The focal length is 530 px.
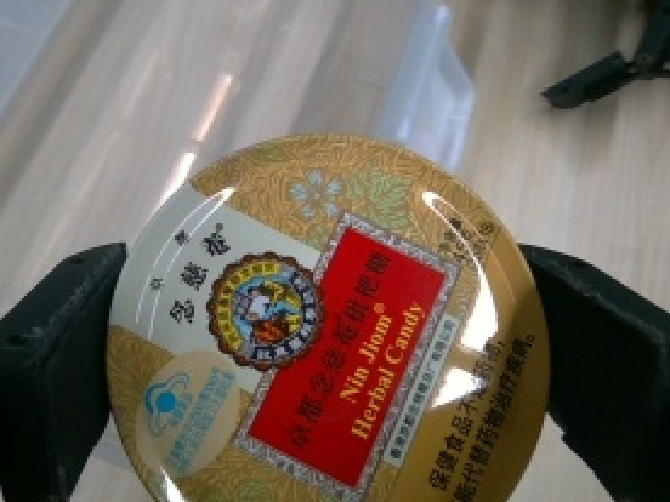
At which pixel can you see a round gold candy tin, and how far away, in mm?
(328, 335), 80 mm

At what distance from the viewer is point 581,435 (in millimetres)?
85

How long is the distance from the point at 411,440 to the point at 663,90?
334 millimetres

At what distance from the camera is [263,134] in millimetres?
294

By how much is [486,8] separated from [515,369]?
0.316 meters

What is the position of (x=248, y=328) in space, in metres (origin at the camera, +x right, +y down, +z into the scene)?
(-0.013, 0.012, 0.079)

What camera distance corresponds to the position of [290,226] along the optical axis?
8.1 cm

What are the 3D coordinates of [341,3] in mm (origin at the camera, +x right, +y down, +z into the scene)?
(3, -156, 332)

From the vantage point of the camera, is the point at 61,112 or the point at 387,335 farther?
the point at 61,112

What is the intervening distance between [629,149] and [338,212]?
29.1 centimetres

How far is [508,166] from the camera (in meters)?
0.306

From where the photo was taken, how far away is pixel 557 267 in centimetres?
9.1

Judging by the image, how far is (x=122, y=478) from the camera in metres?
0.231

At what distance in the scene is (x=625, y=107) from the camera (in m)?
0.326

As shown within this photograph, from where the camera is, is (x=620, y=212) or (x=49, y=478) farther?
(x=620, y=212)

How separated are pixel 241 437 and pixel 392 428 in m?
0.022

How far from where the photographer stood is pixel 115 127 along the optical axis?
0.938 ft

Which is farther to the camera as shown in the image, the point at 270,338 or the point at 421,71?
the point at 421,71
